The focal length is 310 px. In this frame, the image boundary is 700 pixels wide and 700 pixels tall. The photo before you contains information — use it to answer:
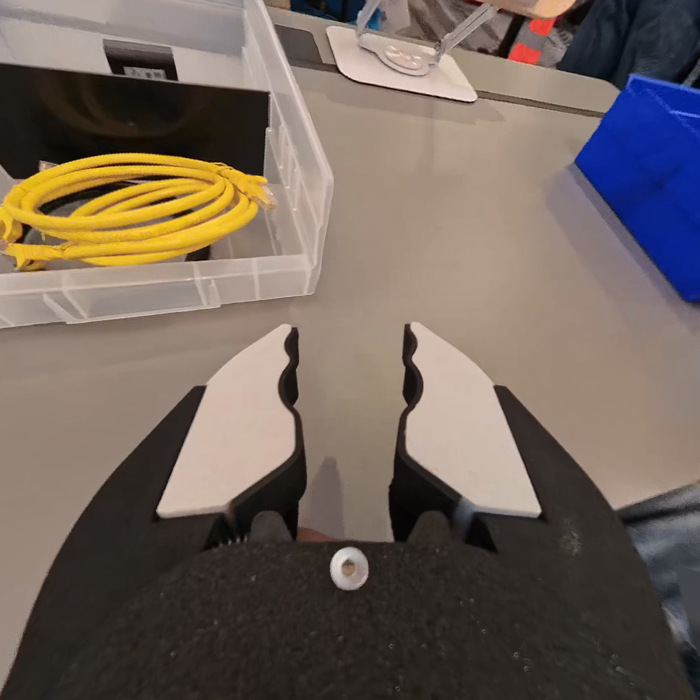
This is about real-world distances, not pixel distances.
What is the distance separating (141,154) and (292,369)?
23.7 cm

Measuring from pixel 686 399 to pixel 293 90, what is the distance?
0.414 metres

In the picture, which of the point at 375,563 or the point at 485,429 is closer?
the point at 375,563

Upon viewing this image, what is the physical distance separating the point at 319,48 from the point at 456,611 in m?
0.637

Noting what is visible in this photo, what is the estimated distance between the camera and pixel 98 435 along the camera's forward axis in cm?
17.8

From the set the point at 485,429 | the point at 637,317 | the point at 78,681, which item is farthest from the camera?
the point at 637,317

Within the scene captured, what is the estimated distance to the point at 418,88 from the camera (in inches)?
18.16

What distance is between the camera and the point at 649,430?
0.261 m

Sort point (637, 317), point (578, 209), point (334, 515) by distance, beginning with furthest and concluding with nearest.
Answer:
point (578, 209) → point (637, 317) → point (334, 515)

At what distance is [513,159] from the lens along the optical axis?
0.431 m

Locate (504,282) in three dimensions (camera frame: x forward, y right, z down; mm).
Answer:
(309, 154, -67)

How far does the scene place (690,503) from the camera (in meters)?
0.321

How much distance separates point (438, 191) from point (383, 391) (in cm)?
25.9

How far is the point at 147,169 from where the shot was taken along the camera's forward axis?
0.232 meters

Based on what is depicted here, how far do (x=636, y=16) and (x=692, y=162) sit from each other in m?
1.221

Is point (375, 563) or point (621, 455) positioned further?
point (621, 455)

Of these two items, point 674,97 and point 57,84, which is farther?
point 674,97

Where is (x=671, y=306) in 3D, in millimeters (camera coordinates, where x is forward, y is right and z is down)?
(350, 364, -49)

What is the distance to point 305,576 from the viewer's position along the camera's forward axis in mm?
48

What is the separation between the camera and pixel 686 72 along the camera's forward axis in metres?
2.446

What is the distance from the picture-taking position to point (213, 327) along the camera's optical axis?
222 mm

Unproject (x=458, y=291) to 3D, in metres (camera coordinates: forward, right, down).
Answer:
(0.290, 0.101, -0.055)

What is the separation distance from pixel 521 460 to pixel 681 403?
342mm
